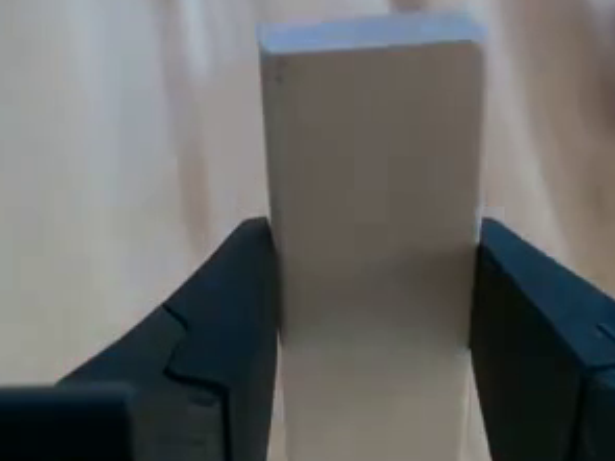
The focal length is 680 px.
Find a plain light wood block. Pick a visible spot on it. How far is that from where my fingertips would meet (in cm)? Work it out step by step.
Where the fingertips would meet: pixel (367, 249), depth ≈ 10.9 cm
Plain light wood block: pixel (372, 153), depth ≈ 9.2 cm
Ahead = object depth - fingertip depth = 9.2 - 10.9 = -1.7 cm
Right of the fingertips ≈ -0.1 cm
Down from the fingertips ≈ -1.6 cm
Straight-line distance = √(ahead² + right² + down²) = √((-1.7)² + (-0.1)² + (-1.6)²) = 2.3 cm
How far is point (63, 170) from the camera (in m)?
0.26
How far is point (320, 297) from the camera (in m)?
0.10
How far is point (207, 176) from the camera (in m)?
0.26
